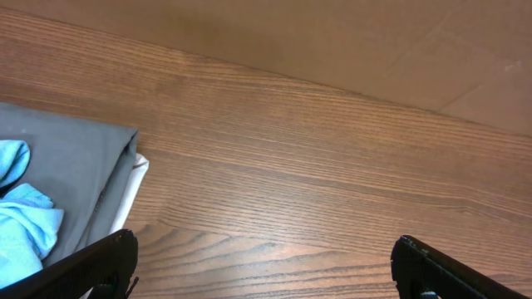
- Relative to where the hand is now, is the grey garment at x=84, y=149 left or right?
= left
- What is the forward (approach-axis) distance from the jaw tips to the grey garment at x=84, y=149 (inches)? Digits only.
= 5.9
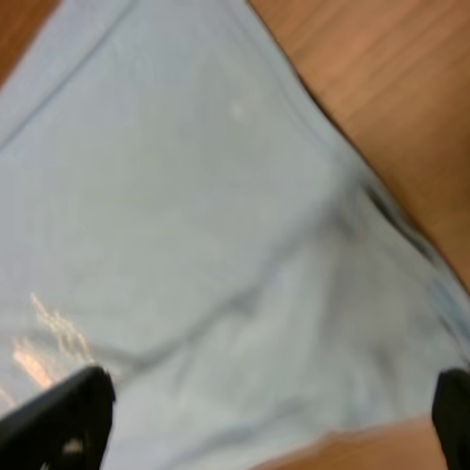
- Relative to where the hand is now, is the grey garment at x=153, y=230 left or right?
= left
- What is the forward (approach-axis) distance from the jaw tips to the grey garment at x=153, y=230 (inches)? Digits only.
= 6.9
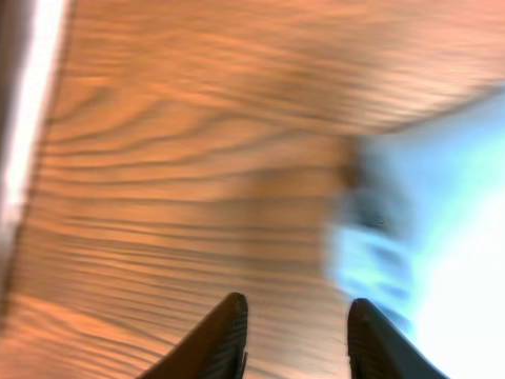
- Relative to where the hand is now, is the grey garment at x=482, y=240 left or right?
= right
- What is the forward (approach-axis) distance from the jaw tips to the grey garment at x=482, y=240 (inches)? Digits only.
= 2.3
